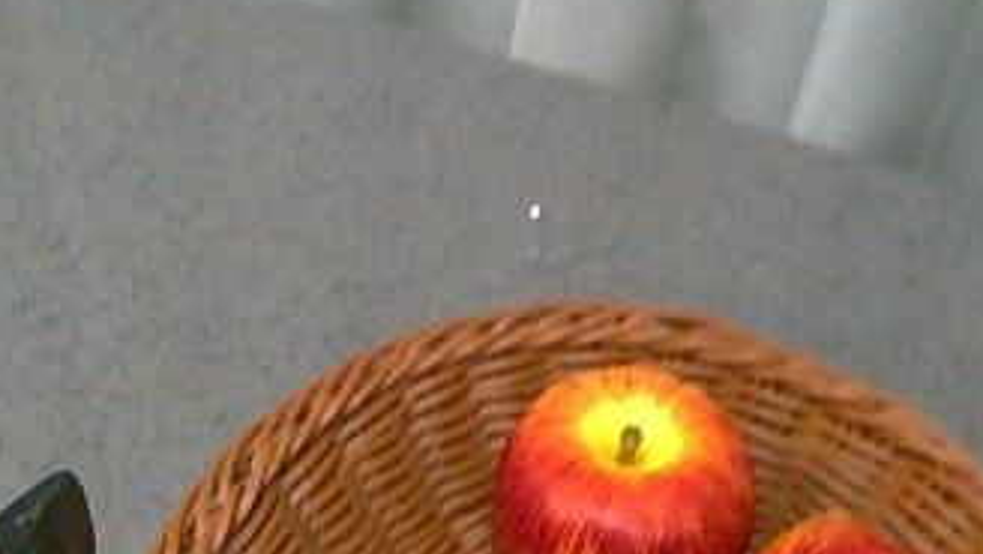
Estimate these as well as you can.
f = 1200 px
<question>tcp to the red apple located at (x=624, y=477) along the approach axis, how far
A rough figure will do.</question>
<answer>It's 15 centimeters.</answer>
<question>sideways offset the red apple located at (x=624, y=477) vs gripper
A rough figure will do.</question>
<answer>That's 3 centimeters to the right.</answer>
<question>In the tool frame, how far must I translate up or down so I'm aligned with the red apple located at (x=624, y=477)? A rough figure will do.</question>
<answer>Move 13 centimeters down.</answer>
